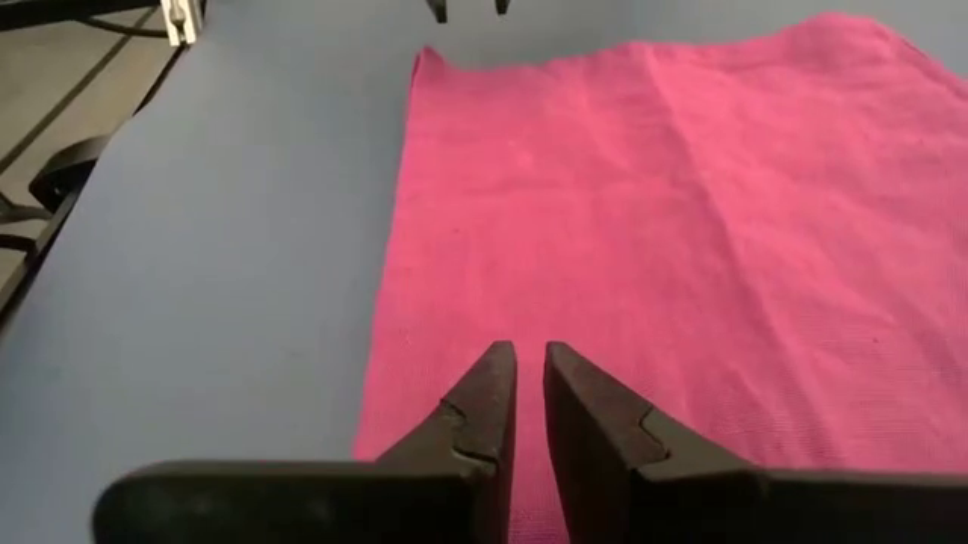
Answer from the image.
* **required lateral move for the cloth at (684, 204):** Right
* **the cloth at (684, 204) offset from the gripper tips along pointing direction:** 3.1 in
